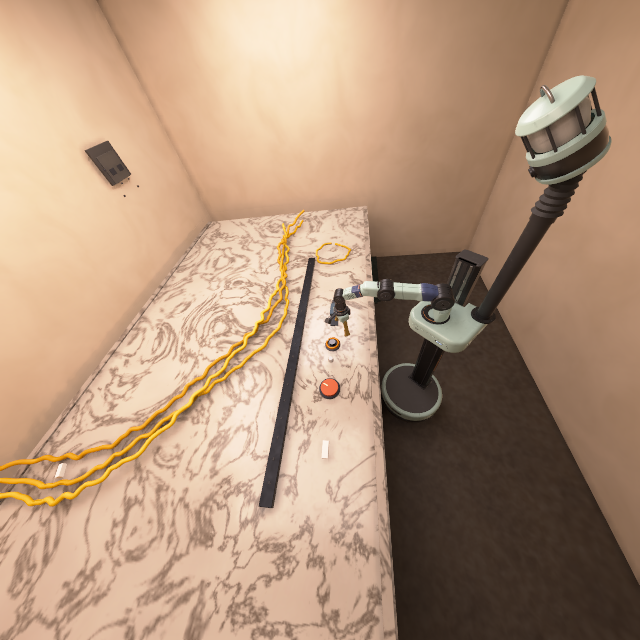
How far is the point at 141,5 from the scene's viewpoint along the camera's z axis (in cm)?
163.3

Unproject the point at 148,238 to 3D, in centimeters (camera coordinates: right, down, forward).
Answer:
(-149.3, -71.0, 200.4)

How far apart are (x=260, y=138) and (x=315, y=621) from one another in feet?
10.11

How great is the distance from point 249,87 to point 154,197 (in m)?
1.24

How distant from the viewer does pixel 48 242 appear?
135.8cm

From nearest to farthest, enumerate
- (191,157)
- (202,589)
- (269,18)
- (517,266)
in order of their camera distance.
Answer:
(517,266)
(202,589)
(269,18)
(191,157)

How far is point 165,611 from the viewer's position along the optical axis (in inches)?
30.86

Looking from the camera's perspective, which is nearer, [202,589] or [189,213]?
[202,589]

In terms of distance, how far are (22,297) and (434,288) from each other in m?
2.09

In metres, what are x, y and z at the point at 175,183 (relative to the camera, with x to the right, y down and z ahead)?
(-1.452, -1.372, 2.313)

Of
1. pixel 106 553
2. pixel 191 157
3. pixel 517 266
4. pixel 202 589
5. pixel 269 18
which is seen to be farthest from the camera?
pixel 191 157

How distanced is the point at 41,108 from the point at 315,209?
6.712 ft

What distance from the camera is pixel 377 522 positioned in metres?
0.85

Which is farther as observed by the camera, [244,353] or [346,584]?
[244,353]

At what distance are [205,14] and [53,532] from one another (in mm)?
3159

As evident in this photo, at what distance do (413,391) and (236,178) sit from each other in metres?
2.70

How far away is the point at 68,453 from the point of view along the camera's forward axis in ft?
3.77

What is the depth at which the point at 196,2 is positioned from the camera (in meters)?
1.60

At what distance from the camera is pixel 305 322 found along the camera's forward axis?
1502 millimetres

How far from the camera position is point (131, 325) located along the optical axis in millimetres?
1711

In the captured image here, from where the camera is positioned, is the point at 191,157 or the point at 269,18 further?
the point at 191,157

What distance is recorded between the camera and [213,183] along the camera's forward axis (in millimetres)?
2534

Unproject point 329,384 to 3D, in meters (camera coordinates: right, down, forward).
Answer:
(0.049, 0.331, 1.182)
